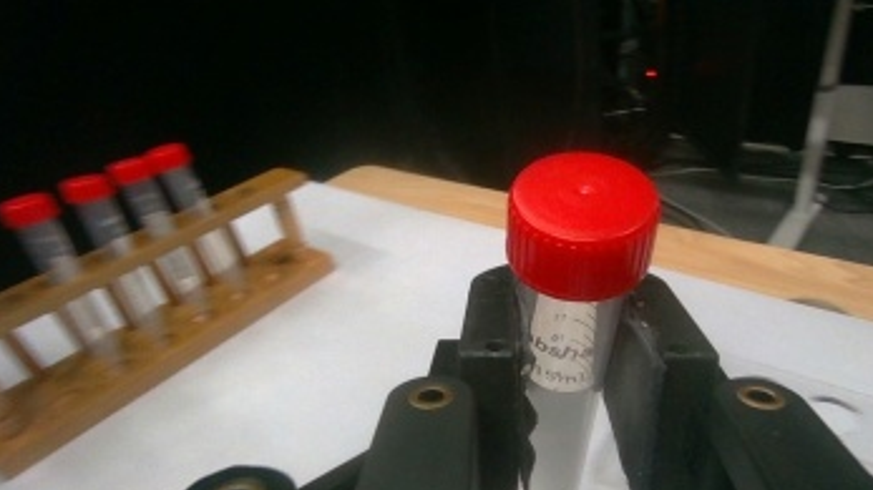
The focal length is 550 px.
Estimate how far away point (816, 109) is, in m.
1.424
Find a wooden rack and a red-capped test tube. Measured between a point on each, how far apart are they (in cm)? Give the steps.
Wooden rack: pixel (76, 390), depth ~ 33.7 cm
Red-capped test tube: pixel (26, 214), depth ~ 28.8 cm
Gap in the image plane ~ 10.4 cm
Depth gap = 33.7 - 28.8 = 4.9 cm
Total distance = sqrt(gap in the image plane**2 + depth gap**2) = sqrt(10.4**2 + 4.9**2) = 11.5 cm
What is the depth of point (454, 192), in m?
0.607
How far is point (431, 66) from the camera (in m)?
1.528
